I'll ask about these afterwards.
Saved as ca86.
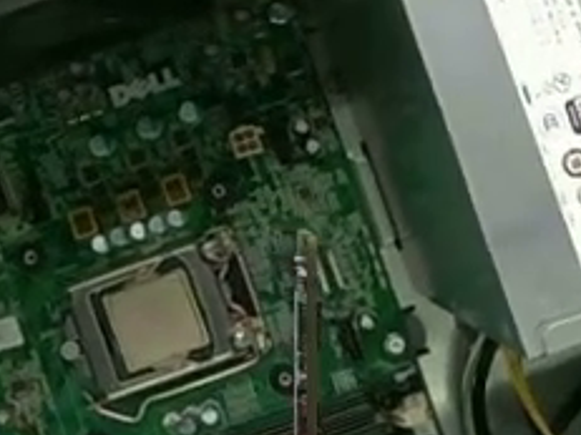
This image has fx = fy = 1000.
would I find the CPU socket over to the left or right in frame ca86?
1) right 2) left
2
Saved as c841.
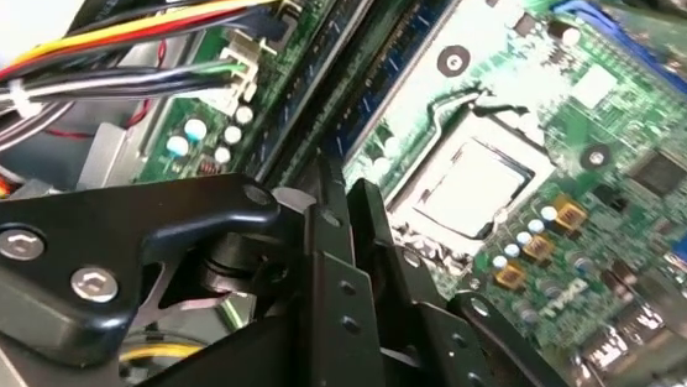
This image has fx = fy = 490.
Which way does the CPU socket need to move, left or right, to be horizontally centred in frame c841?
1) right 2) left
2
